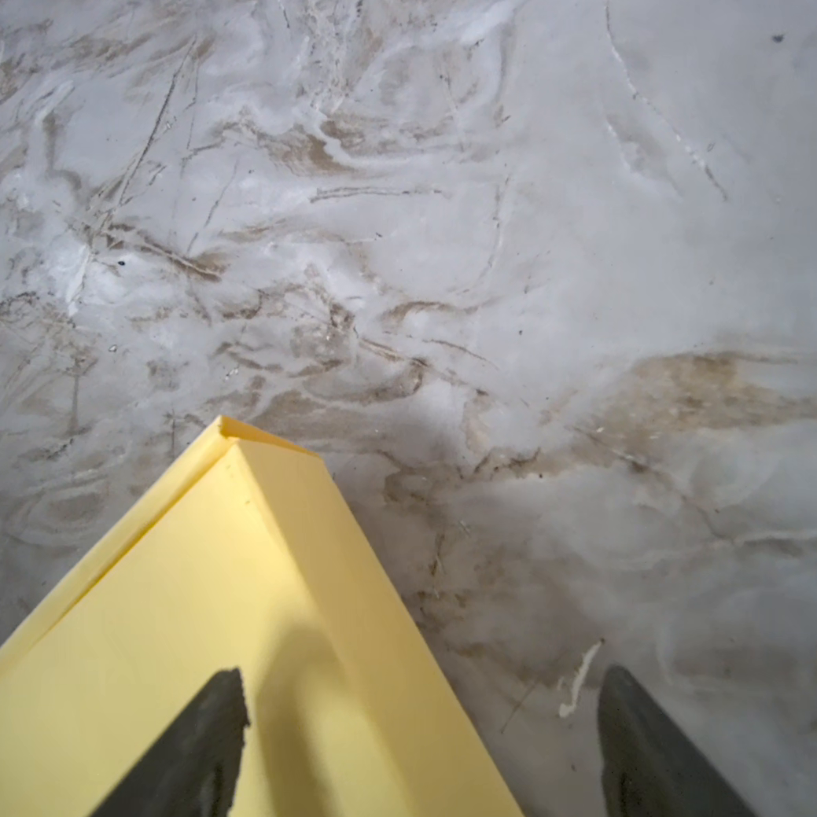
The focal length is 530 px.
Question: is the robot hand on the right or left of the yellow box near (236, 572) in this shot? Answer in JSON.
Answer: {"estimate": "right"}

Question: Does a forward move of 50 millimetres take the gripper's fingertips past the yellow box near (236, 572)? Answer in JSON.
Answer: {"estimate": true}

